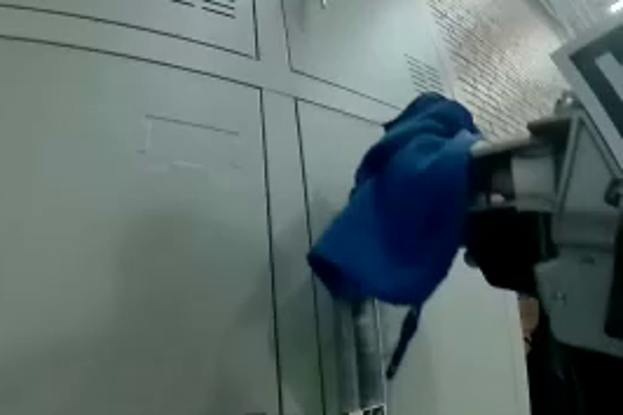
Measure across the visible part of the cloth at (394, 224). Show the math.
Real span ≈ 6.2 cm
Edges: (351, 201), (452, 255)
Span in the image = sqrt((452 - 351)^2 + (255 - 201)^2) = 115 px
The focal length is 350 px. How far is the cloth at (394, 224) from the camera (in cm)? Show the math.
Depth = focal length * real span / span in the image = 350 * 6.2 / 115 = 18.9 cm
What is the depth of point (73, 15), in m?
0.206
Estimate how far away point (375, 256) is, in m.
0.180
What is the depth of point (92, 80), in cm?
20.2
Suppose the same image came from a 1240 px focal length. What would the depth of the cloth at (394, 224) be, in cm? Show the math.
Depth = focal length * real span / span in the image = 1240 * 6.2 / 115 = 66.9 cm
